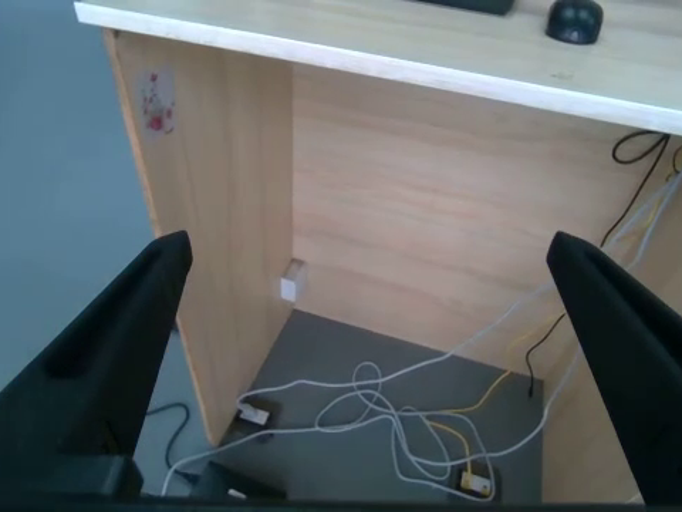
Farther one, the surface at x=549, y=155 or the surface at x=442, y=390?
the surface at x=442, y=390

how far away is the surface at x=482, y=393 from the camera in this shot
about 1.206 m

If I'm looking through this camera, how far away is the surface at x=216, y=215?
about 0.771 m

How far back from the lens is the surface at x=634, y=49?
about 0.448 m

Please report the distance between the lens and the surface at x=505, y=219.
about 0.989 m

